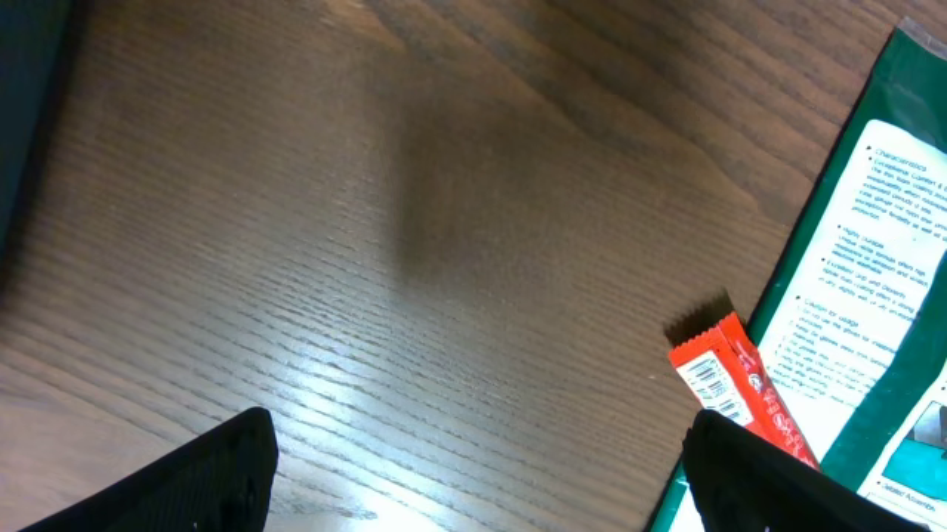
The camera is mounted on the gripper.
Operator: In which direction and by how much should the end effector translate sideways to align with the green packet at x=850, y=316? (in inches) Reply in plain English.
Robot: The left/right displacement of the green packet at x=850, y=316 relative to the tool tip is 6.1 inches right.
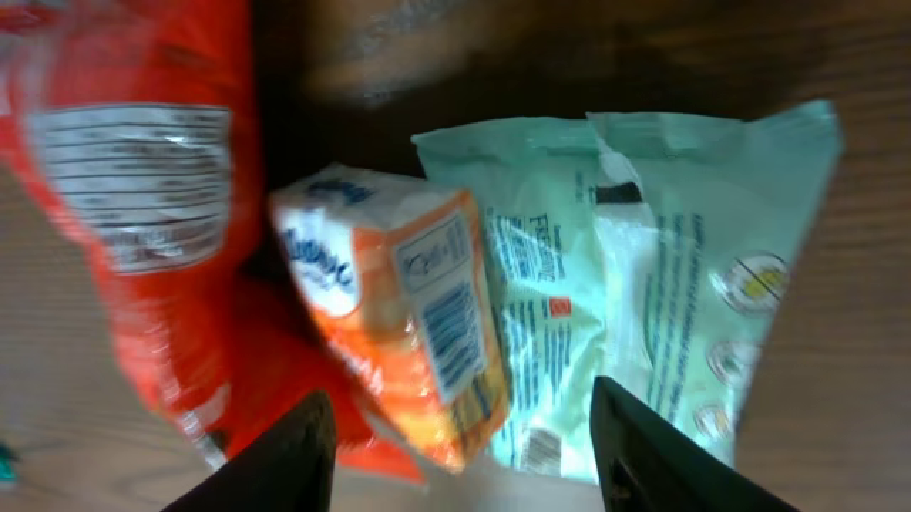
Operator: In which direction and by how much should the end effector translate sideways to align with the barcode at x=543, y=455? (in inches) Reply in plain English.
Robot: The left/right displacement of the barcode at x=543, y=455 relative to the tool tip is 1.1 inches right.
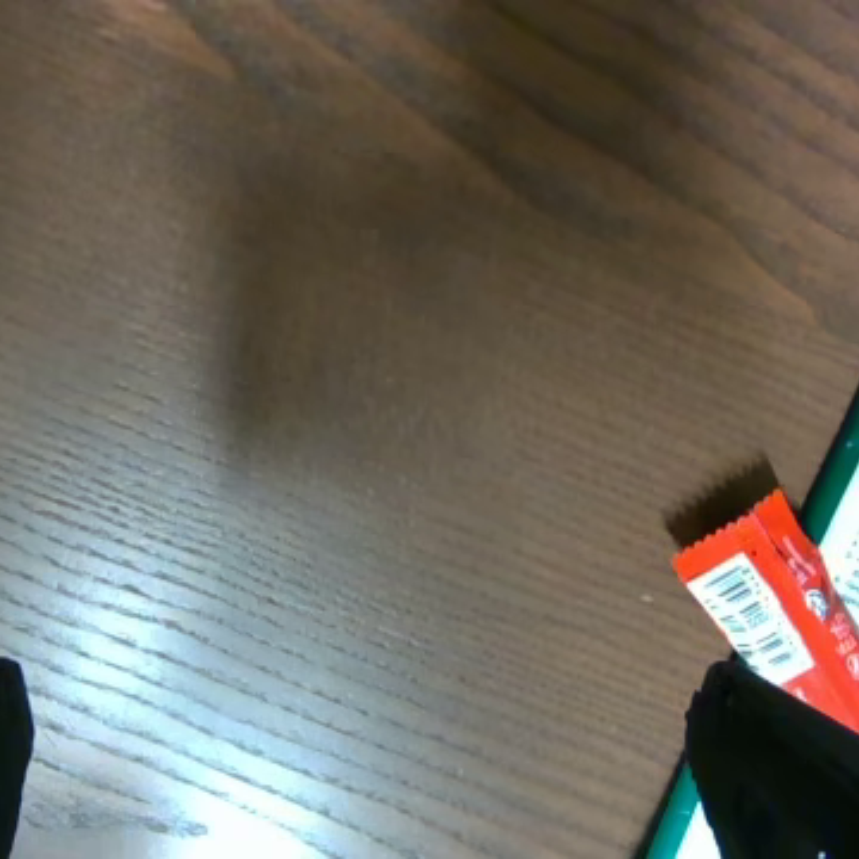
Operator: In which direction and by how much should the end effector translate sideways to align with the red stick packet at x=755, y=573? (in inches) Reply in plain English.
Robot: The left/right displacement of the red stick packet at x=755, y=573 relative to the tool tip is 3.9 inches right.
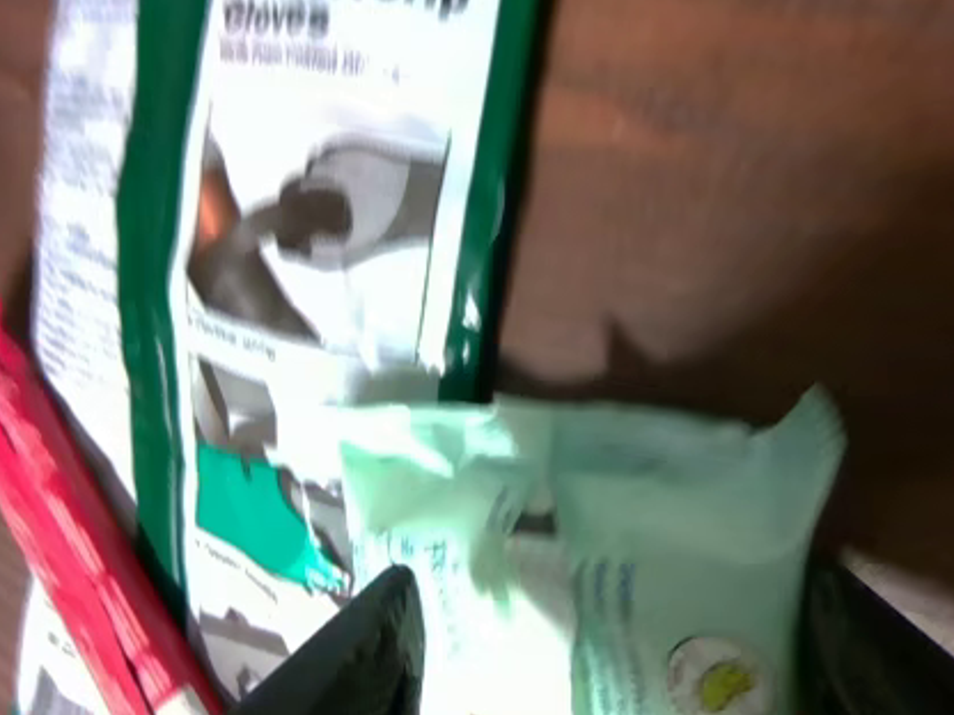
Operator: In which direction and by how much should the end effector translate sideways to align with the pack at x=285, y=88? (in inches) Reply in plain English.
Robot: The left/right displacement of the pack at x=285, y=88 relative to the tool tip is 2.0 inches left.
